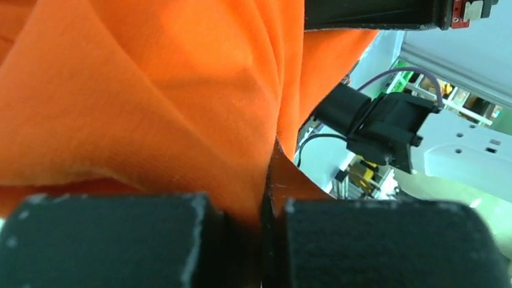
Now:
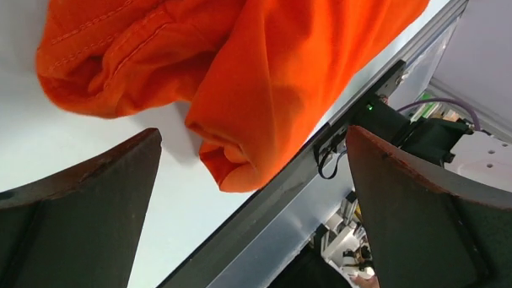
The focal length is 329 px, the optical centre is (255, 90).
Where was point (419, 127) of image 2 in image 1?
[381, 105]
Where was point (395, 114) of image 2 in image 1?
[354, 93]
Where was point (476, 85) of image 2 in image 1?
[449, 45]
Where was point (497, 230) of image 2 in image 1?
on the gripper
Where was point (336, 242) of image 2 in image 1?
hidden
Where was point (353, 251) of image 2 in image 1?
hidden
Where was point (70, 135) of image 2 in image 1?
out of view
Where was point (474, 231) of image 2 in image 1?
on the gripper
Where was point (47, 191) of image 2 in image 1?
on the gripper
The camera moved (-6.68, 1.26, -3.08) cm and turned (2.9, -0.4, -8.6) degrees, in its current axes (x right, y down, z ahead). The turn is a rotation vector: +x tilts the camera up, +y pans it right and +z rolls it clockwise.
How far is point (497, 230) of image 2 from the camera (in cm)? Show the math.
In image 1: it moves with the camera, so can't triangulate
Depth ~ 5.6 cm
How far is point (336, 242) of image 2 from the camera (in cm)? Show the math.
In image 1: hidden, so can't triangulate
Depth ~ 104.7 cm
